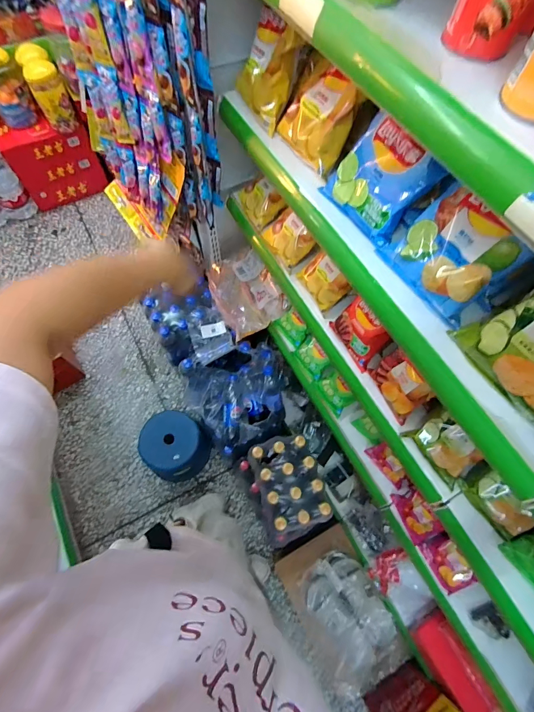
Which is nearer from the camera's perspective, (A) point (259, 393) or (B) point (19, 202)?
(A) point (259, 393)

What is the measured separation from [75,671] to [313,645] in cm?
135.9

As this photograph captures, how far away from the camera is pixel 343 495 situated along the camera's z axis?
1231 millimetres

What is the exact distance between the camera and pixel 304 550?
125.5 centimetres

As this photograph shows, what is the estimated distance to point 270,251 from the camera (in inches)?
34.33

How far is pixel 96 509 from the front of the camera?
1.344m

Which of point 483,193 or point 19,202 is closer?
point 483,193

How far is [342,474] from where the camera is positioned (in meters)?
1.246

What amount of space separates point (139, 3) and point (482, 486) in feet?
3.241

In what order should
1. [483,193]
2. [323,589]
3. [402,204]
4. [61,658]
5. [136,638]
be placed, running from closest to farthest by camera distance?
1. [61,658]
2. [136,638]
3. [483,193]
4. [402,204]
5. [323,589]

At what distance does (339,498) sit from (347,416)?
1.320ft

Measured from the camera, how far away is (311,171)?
62.2 centimetres

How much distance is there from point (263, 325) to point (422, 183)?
0.681m

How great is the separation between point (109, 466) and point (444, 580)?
123.2 cm

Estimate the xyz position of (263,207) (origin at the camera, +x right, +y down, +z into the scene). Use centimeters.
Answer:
(-0.8, -37.3, 86.1)

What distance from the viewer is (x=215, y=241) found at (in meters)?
1.086

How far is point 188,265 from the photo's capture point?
129.8 cm

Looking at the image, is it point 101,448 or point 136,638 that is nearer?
point 136,638

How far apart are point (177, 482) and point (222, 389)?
0.474 m

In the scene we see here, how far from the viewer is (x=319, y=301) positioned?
0.768 m

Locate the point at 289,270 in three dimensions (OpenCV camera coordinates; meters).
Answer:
(0.055, -0.210, 0.845)

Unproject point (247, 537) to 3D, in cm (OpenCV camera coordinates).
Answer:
(-7.6, 70.5, 133.6)

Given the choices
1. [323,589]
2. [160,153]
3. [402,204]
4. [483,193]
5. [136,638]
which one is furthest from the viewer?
[323,589]
